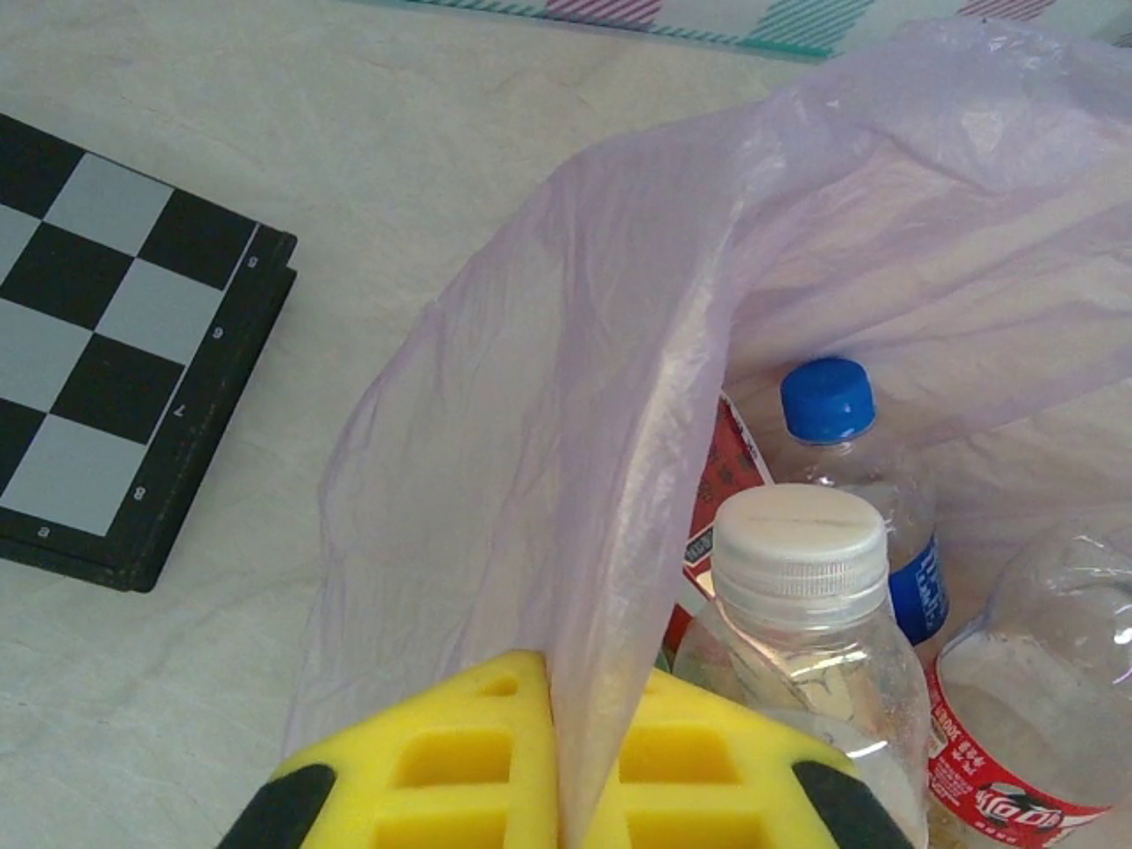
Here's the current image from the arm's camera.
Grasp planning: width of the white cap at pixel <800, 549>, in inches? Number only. 1.6
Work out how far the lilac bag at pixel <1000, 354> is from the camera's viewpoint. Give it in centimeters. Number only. 22.9
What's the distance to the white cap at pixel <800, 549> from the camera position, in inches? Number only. 6.2
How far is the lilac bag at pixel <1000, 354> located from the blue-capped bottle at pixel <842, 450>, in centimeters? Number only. 5.9
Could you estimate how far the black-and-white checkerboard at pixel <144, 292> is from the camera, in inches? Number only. 12.3
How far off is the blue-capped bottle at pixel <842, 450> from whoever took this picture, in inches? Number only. 9.9
